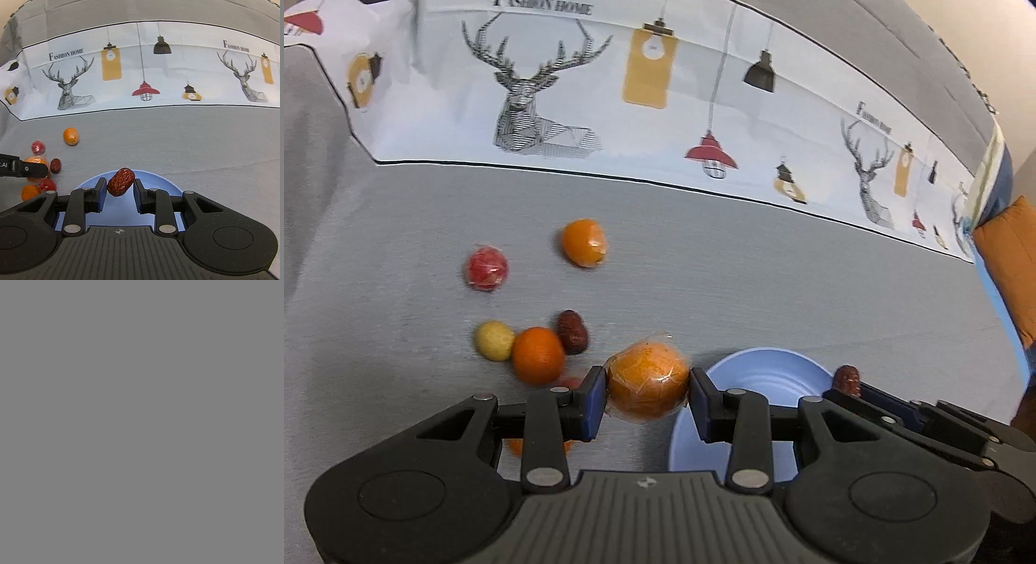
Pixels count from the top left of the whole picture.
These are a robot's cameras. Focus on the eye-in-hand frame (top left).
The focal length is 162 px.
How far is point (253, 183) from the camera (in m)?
0.21
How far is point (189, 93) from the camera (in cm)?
42.8
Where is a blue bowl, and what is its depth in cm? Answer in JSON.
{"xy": [164, 183], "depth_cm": 22.6}
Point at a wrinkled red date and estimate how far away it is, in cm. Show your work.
Position in the image: (121, 182)
Edge pixels: (110, 193), (132, 170)
Apparent size = √((132 - 110)² + (193 - 170)²) = 32 px
Actual size ≈ 3.0 cm
Depth = focal length × actual size / apparent size = 162 × 3.0 / 32 = 15.2 cm
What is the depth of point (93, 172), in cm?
28.8
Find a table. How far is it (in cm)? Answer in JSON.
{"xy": [186, 140], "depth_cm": 31.3}
